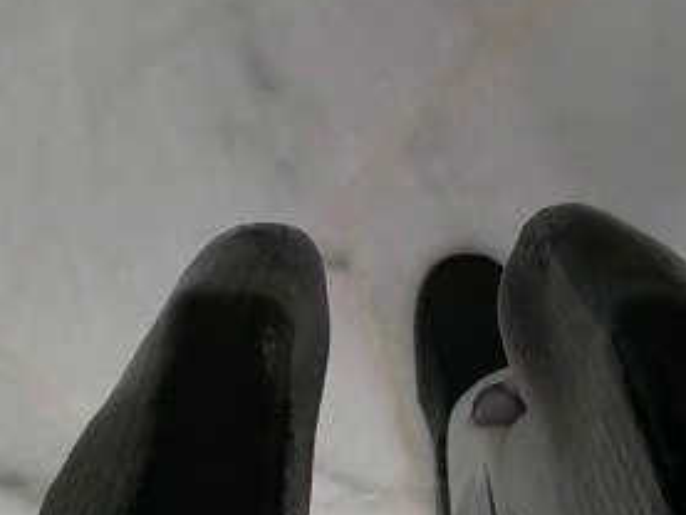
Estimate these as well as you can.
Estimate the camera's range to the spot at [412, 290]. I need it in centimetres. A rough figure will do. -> 67 cm
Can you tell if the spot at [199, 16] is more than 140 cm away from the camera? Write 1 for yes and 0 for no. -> 0
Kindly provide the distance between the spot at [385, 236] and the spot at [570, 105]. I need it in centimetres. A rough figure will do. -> 15 cm
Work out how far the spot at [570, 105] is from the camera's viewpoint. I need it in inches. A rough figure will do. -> 26 in
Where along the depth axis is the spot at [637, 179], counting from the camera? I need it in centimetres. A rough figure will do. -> 66 cm
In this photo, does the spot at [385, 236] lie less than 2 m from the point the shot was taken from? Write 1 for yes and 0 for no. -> 1
